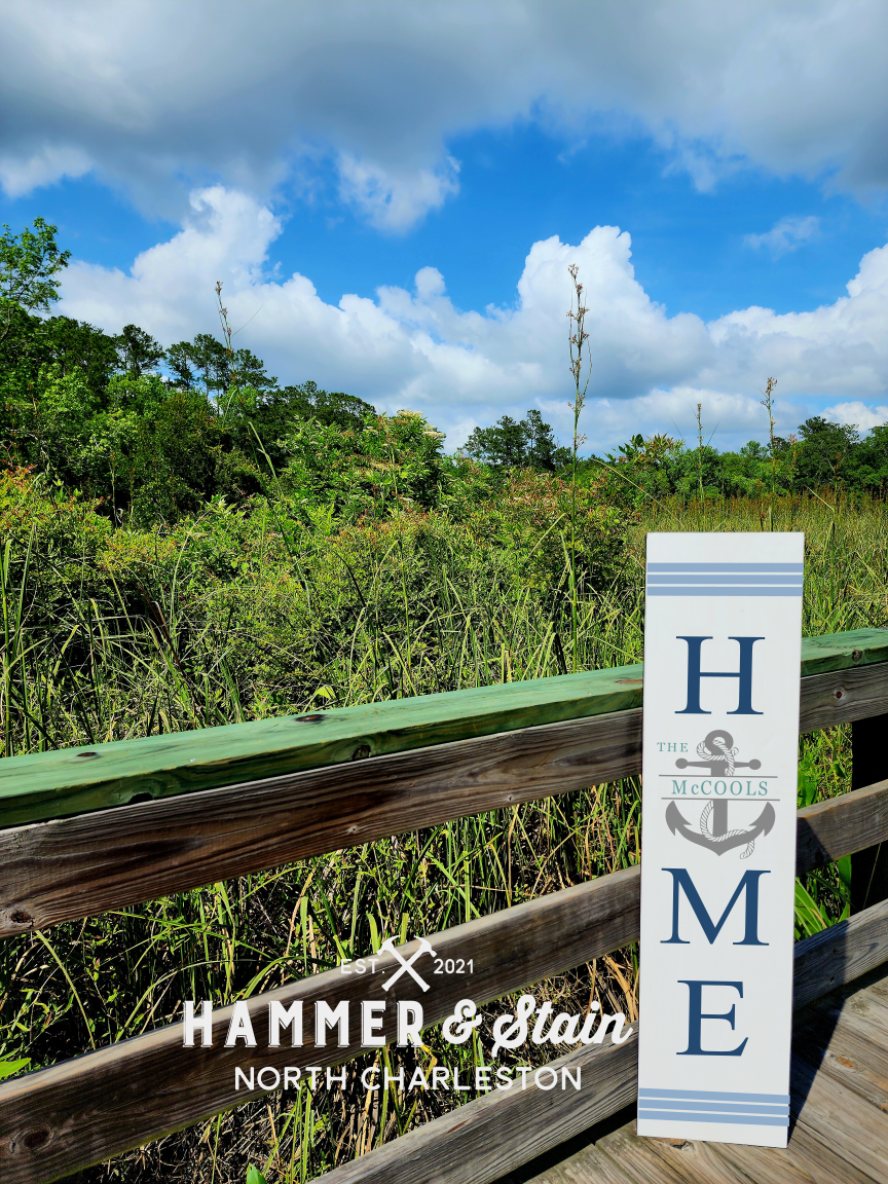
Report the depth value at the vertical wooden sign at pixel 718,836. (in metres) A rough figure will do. 1.7 m
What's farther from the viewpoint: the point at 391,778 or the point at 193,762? The point at 391,778
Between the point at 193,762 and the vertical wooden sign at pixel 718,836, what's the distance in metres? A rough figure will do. 1.0 m
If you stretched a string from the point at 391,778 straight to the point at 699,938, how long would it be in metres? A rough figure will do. 0.8 m
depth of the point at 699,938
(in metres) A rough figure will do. 1.7 m
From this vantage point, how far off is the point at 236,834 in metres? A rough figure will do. 1.3 m
